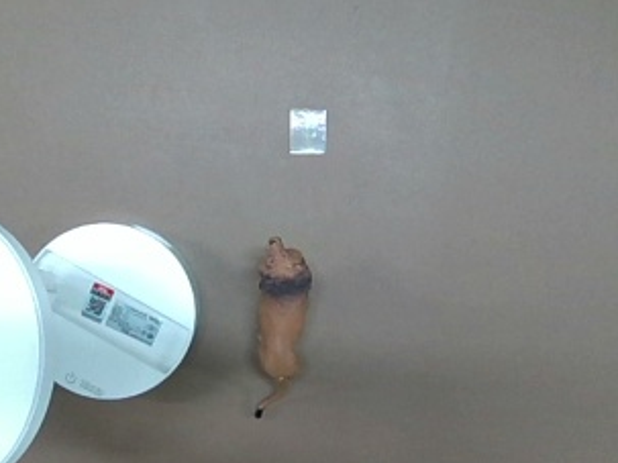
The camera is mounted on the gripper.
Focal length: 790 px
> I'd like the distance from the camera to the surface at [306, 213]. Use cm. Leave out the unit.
54.6
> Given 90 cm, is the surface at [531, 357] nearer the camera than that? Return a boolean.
true
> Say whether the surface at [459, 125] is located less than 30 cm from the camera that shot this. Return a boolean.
false
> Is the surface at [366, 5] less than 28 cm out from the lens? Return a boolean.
false
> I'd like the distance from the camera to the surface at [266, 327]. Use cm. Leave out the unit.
49.7
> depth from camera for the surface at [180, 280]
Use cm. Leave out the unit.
50.7
